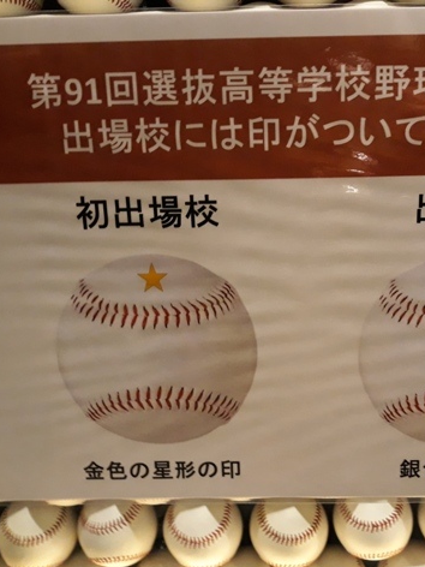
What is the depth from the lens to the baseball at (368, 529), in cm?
56.0
